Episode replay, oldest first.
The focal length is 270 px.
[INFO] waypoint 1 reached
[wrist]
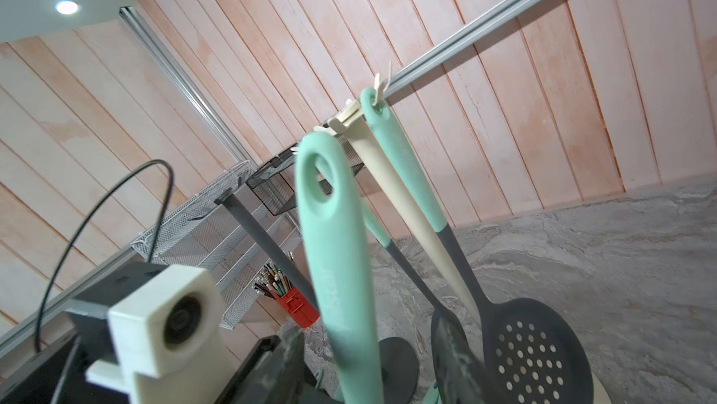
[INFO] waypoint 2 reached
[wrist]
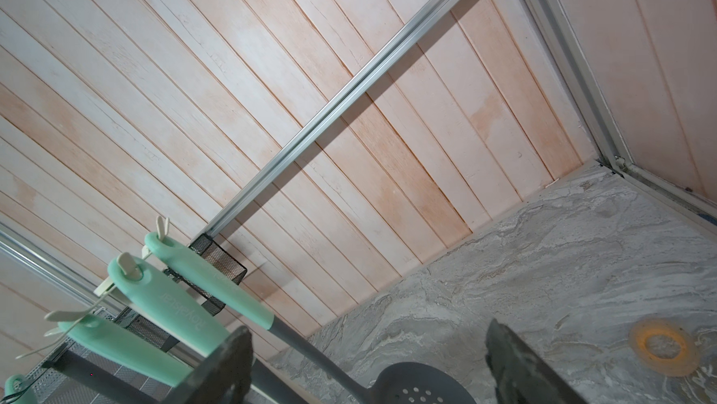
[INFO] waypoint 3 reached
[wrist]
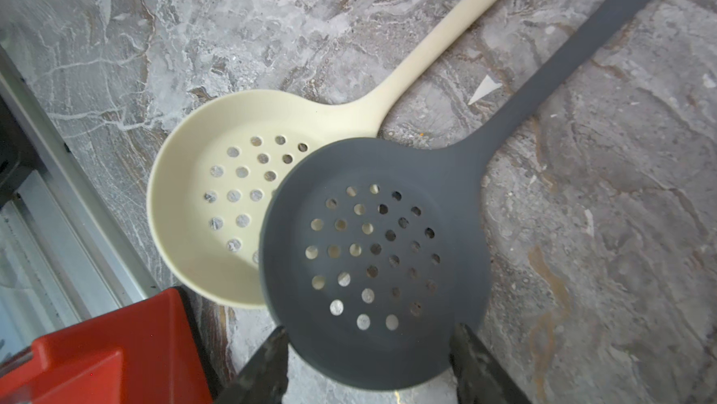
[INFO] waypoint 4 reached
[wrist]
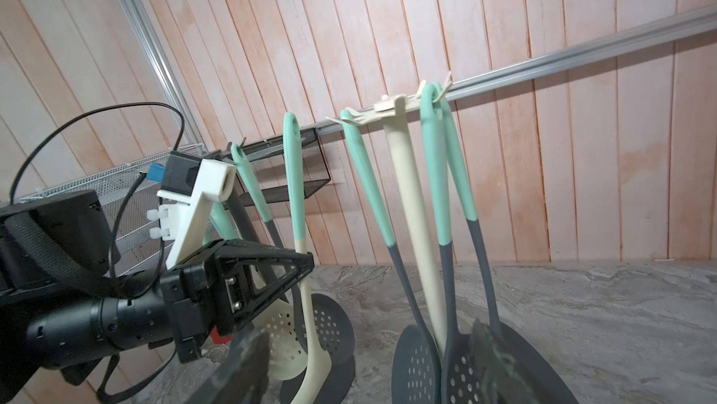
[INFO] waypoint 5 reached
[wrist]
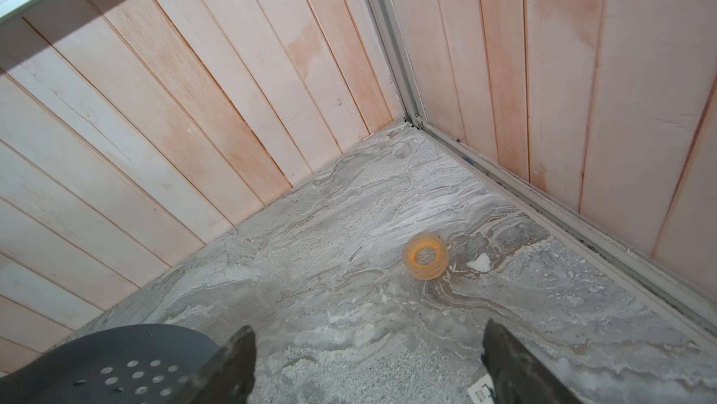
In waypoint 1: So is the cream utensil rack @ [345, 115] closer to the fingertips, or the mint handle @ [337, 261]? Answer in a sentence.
Go with the mint handle.
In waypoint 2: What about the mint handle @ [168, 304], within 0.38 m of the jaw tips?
Yes
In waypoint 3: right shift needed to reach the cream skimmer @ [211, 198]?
No
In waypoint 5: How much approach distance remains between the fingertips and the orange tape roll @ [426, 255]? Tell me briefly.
Close to 0.176 m.
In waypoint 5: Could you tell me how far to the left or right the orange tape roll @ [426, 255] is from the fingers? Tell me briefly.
Should be 0.057 m right.
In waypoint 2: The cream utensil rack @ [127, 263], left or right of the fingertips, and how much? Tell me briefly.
Close to 0.152 m left.
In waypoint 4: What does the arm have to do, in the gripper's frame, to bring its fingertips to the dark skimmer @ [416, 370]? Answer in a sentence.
0.048 m right, 0.226 m down and 0.127 m forward to get there.
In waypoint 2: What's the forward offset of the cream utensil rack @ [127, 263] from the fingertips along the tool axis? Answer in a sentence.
I'd say 0.066 m.
